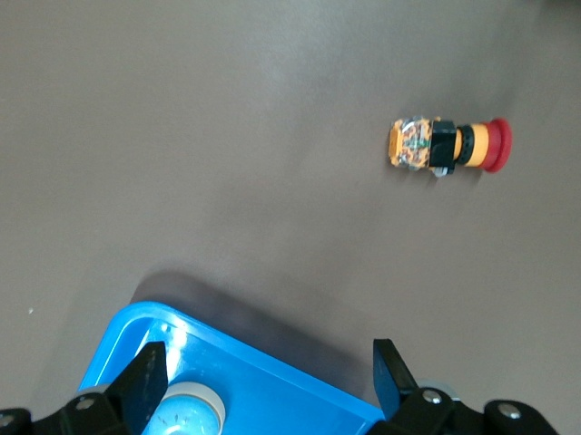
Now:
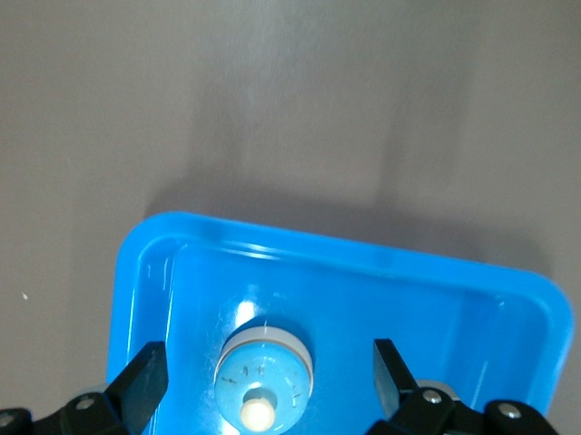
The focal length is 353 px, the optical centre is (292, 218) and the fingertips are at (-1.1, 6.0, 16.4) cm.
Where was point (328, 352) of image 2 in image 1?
[238, 413]
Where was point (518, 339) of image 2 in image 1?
out of view
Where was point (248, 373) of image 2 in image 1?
[177, 420]
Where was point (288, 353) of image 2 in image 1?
[209, 411]
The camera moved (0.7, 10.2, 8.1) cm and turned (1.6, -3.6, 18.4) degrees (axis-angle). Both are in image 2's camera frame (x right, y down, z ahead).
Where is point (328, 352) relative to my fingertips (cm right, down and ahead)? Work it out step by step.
In image 1: (238, 413)
Lens distortion: small
Without the rotation = (238, 413) rotated by (-1.6, 3.6, -18.4) degrees = (326, 429)
Parallax in y = 429 - 352 = 77 px
Pixels from centre = 429 - 218 = 211 px
Depth = (focal length * move down - pixels from centre * move ahead) / parallax = (353 * 10.2 - 211 * 8.1) / 77 = (3600.6 - 1709.1) / 77 = 1891.5 / 77 = 24.6 cm
Right of the camera = (x - centre x) * depth / focal length = (328 - 292) * 24.6 / 353 = 2.5 cm
Down from the camera = (y - centre y) * depth / focal length = (352 - 218) * 24.6 / 353 = 9.3 cm
Offset = (right, down, depth) - fingertips = (2.5, 9.3, 24.6) - (-1.1, 6.0, 16.4) = (3.6, 3.3, 8.2) cm
Is that point where the fingertips would close? no
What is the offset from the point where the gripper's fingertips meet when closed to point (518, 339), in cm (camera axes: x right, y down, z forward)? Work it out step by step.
In image 1: out of view, so can't triangulate
Depth: about 21.8 cm
Right of the camera: about 14.2 cm
Down from the camera: about 7.6 cm
Offset = (right, down, depth) - fingertips = (14.2, 7.6, 21.8) - (-1.1, 6.0, 16.4) = (15.3, 1.6, 5.4) cm
Is that point where the fingertips would close? no
